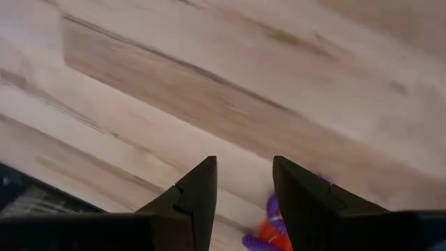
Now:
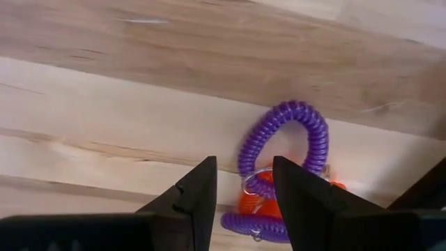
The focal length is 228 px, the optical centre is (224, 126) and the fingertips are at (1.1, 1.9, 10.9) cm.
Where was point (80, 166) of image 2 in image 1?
[158, 172]
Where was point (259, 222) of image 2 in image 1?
[273, 248]
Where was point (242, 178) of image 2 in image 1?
[266, 215]
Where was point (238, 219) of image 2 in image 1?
[257, 242]
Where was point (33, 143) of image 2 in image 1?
[138, 151]
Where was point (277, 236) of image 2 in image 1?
out of view
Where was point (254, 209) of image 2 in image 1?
[268, 239]
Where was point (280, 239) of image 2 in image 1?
out of view
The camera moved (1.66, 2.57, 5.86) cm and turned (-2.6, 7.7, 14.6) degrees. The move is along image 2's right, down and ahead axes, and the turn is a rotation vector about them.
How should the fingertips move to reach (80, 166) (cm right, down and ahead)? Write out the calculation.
In image 1: (158, 172)
Lens distortion: small
With the camera's turn undone = (158, 172) rotated by (2.6, -7.7, -14.6) degrees = (138, 183)
Shift in x = 138 - 80 = 58 px
Pixels from centre = 138 - 224 = -86 px
Depth = (focal length * move right - pixels from centre * move ahead) / shift = (228 * 1.66 - (-86) * 5.86) / 58 = (378.48 - (-503.96)) / 58 = 882.44 / 58 = 15.2 cm
Right of the camera = (x - centre x) * depth / focal length = (80 - 224) * 15.2 / 228 = -9.6 cm
Down from the camera = (y - centre y) * depth / focal length = (166 - 126) * 15.2 / 228 = 2.7 cm
From the fingertips = (right, down, depth) - fingertips = (-9.6, 2.7, 15.2) - (1.1, 1.9, 10.9) = (-10.7, 0.8, 4.3) cm
Between the fingers? no
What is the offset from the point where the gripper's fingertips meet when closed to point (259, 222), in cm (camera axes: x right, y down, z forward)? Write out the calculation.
In image 1: (273, 248)
Lens distortion: small
With the camera's turn undone = (273, 248) rotated by (2.6, -7.7, -14.6) degrees = (268, 220)
Shift in x = 268 - 259 = 9 px, too small to triangulate
Estimated depth: about 15.1 cm
Right of the camera = (x - centre x) * depth / focal length = (259 - 224) * 15.1 / 228 = 2.3 cm
Down from the camera = (y - centre y) * depth / focal length = (222 - 126) * 15.1 / 228 = 6.4 cm
From the fingertips = (right, down, depth) - fingertips = (2.3, 6.4, 15.1) - (1.1, 1.9, 10.9) = (1.2, 4.5, 4.2) cm
Between the fingers? no
